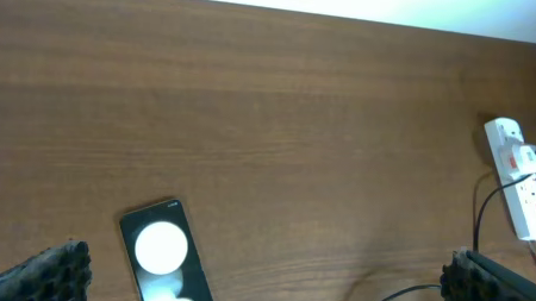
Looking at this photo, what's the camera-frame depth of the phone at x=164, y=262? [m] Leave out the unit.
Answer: 0.427
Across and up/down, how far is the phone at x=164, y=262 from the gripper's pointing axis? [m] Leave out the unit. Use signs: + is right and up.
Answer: [-0.122, -0.246]
